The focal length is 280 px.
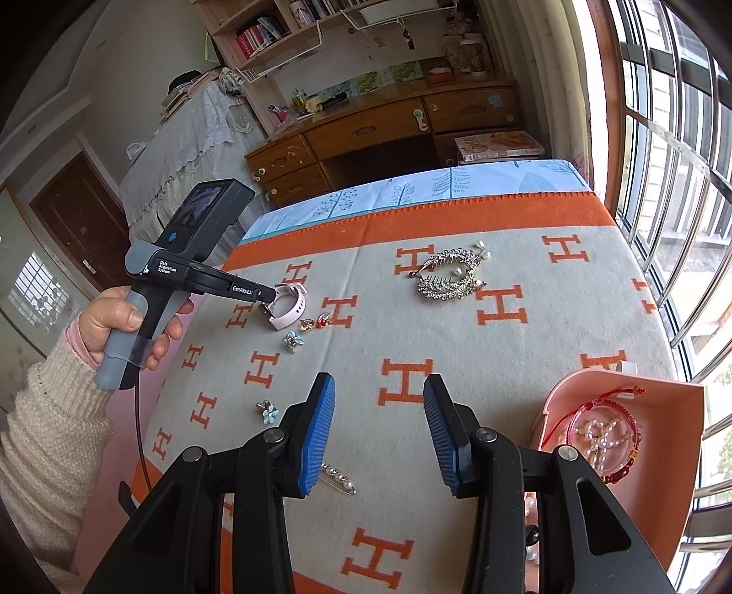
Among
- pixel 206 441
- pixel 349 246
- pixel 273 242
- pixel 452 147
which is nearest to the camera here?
pixel 206 441

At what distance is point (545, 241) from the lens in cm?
27.0

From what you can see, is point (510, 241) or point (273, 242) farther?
point (273, 242)

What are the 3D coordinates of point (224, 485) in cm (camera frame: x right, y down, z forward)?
(-4.5, 5.0, 6.2)

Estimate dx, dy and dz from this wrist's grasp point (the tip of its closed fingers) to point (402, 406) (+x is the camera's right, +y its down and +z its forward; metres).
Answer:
(0.020, 0.041, 0.095)

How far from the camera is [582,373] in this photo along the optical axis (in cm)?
13.9

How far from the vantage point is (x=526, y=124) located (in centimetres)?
74.4

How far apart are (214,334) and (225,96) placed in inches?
54.28

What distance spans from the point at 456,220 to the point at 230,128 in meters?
1.39

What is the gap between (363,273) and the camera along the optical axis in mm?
341

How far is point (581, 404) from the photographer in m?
0.16

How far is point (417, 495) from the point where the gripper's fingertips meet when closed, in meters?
0.11

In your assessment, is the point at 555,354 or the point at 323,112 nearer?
the point at 555,354

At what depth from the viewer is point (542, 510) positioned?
5.6 centimetres

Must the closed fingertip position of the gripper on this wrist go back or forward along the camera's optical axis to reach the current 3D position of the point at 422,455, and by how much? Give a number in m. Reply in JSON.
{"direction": "forward", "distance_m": 0.064}

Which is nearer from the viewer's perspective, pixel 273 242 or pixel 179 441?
pixel 179 441

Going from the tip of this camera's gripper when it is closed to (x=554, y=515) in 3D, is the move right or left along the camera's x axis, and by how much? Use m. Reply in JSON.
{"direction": "right", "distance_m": 0.045}

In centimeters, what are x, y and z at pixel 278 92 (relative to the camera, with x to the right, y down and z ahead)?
(-57.8, -128.8, 117.9)

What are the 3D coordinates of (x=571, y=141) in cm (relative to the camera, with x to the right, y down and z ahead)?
(43.1, -38.5, 42.4)

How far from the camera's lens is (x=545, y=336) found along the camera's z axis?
0.695 ft

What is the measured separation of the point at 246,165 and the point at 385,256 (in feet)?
4.25

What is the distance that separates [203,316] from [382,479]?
415mm

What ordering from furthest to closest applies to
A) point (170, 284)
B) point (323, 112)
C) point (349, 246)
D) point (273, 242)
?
point (323, 112)
point (273, 242)
point (349, 246)
point (170, 284)

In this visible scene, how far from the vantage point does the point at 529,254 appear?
268mm

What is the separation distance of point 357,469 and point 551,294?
235mm

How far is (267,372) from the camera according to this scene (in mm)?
300

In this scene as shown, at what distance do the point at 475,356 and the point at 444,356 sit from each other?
0.03 metres
